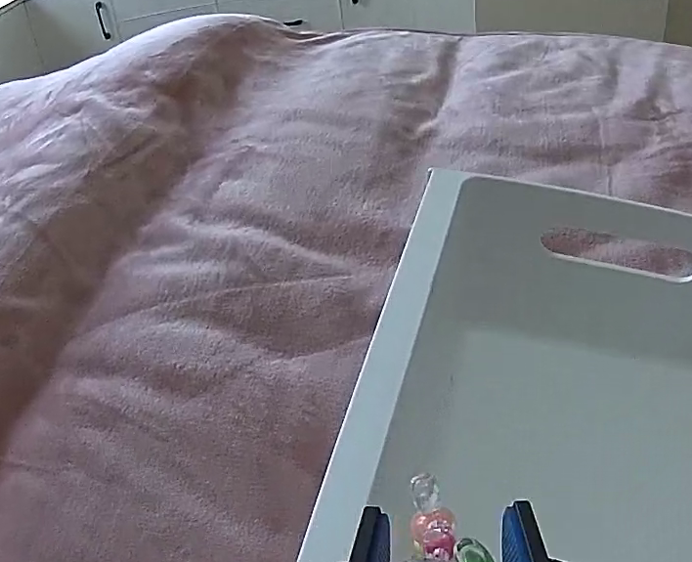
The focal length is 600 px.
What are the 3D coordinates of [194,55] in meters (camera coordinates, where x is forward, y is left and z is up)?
(0.580, 0.161, 0.236)

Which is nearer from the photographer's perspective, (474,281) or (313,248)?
(474,281)

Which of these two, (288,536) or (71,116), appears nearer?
(288,536)

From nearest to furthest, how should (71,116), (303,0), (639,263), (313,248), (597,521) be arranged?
(597,521)
(639,263)
(313,248)
(71,116)
(303,0)

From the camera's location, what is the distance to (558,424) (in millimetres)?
273

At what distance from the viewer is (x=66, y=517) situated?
0.817ft

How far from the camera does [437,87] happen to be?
56.2cm

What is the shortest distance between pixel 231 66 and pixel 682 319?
0.497 m

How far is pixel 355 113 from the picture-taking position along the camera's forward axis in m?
0.506

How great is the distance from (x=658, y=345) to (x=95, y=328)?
1.069ft

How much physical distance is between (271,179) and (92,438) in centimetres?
22.7

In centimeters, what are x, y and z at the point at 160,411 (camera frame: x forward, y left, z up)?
(29.1, 9.6, -6.3)

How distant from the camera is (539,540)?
0.311 ft

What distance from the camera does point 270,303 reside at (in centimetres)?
34.7

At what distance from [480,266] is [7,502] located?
273 mm

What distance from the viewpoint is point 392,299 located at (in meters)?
0.210

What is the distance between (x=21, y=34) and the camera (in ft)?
5.426

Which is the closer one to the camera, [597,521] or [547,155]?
[597,521]

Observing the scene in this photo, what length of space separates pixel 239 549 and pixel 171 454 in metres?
0.059

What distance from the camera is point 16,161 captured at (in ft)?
1.617

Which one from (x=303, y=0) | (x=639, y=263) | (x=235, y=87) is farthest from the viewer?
(x=303, y=0)

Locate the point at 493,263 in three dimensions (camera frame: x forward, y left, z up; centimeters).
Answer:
(28.9, -7.2, 0.9)

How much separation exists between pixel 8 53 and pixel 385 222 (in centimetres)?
180.4
